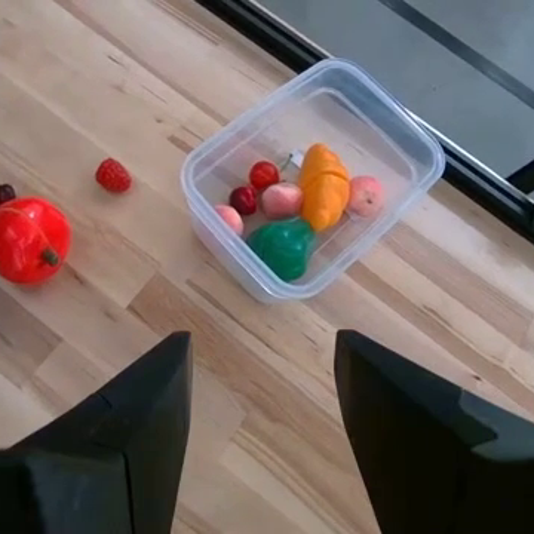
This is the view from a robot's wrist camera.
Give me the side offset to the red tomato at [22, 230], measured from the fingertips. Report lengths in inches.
Maybe 6 in to the left.

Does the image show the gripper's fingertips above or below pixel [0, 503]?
The gripper's fingertips appear above pixel [0, 503] in the image.

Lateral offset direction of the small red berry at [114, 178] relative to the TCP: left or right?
I'd say left.

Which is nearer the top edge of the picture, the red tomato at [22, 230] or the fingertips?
The red tomato at [22, 230] is nearer the top of the picture than the fingertips.

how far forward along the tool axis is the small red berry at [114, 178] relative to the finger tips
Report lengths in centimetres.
It's 28 cm.

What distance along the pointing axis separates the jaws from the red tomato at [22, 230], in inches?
Roughly 8 in.

